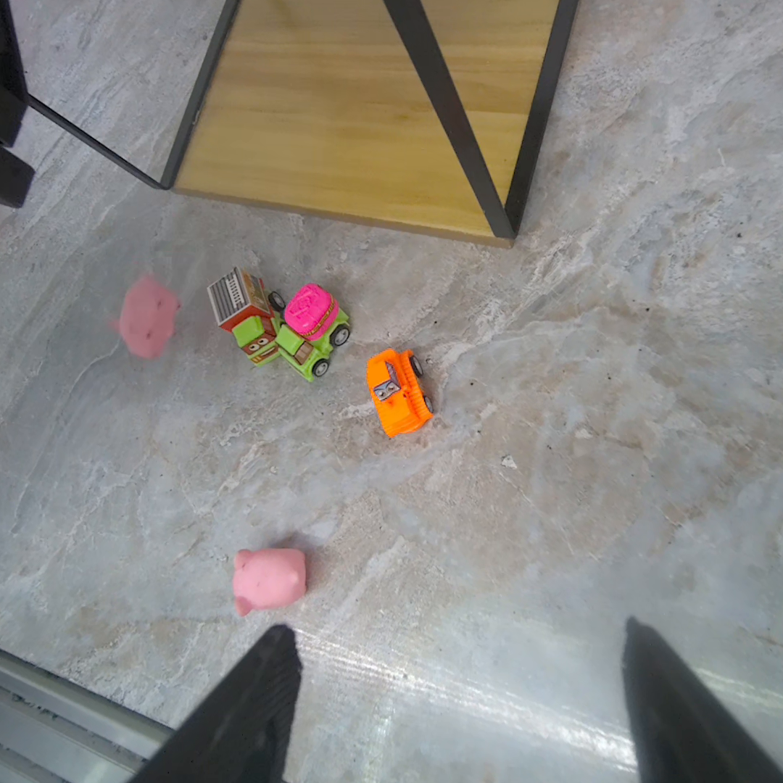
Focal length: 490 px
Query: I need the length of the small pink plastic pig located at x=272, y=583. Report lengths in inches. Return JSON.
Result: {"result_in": 1.7}
